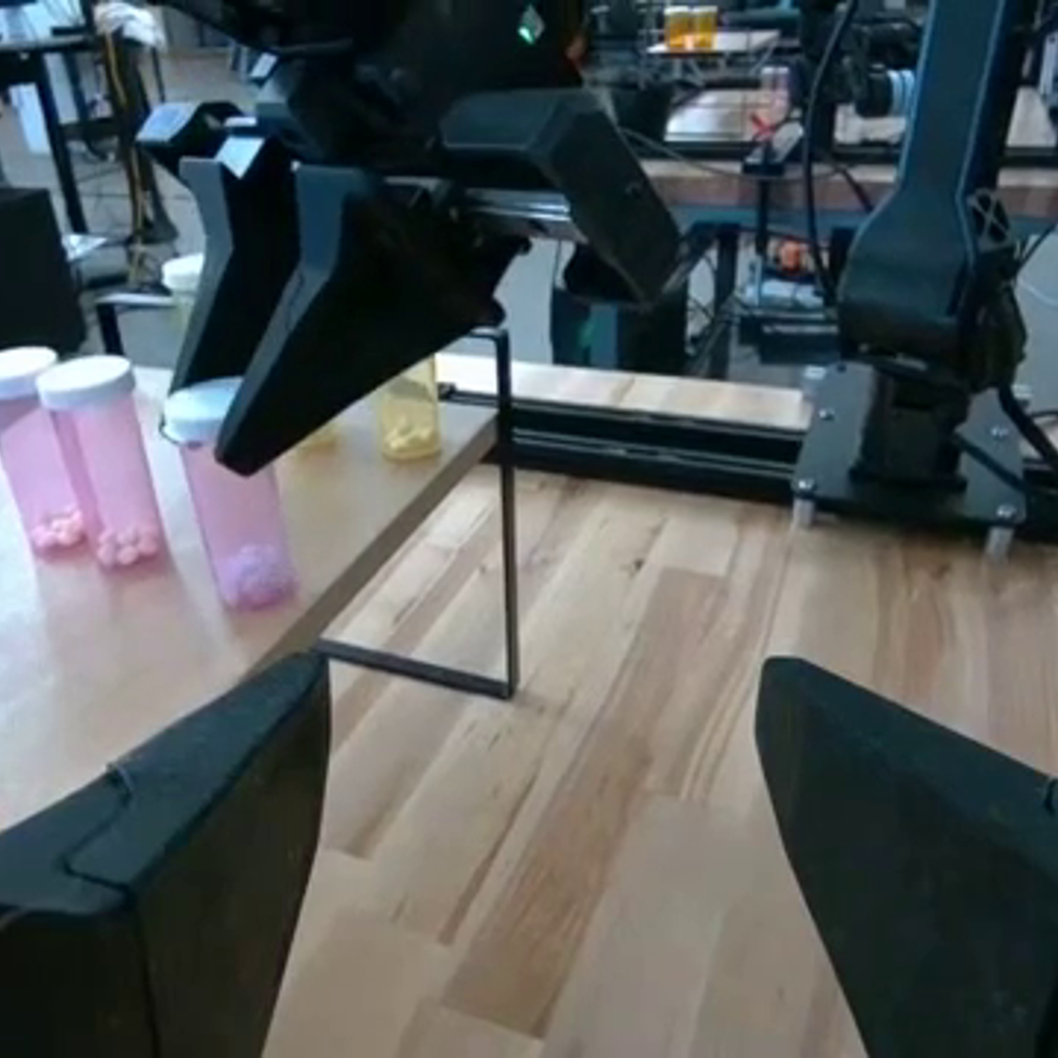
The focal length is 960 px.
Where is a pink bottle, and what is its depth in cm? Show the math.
Position in the image: (239, 501)
Endpoints: (196, 384), (270, 605)
Apparent span = sqrt((270 - 196)**2 + (605 - 384)**2) = 233 px
Actual span ~ 6.5 cm
Depth = focal length * actual span / apparent span = 960 * 6.5 / 233 = 26.8 cm
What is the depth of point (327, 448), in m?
0.357
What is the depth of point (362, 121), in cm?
24.8
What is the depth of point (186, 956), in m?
0.063
